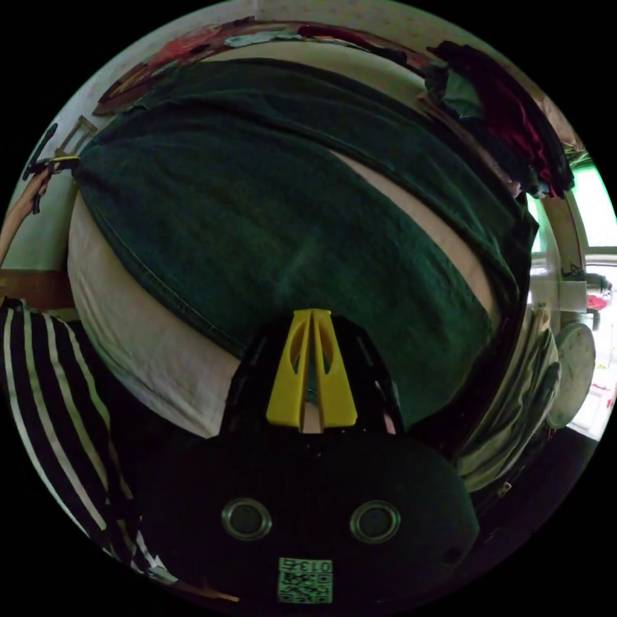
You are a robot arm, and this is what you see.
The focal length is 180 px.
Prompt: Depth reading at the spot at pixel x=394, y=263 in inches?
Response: 8.0 in

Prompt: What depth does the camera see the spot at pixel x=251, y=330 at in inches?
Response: 7.7 in

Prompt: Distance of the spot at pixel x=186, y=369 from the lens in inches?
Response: 7.6 in

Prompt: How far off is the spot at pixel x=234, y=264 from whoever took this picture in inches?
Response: 7.3 in

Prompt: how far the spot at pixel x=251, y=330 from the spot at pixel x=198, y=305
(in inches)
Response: 2.7 in

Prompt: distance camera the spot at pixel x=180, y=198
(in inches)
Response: 6.5 in

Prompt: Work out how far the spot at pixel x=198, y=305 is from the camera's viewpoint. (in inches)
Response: 7.3 in

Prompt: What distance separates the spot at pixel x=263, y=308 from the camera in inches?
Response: 7.6 in

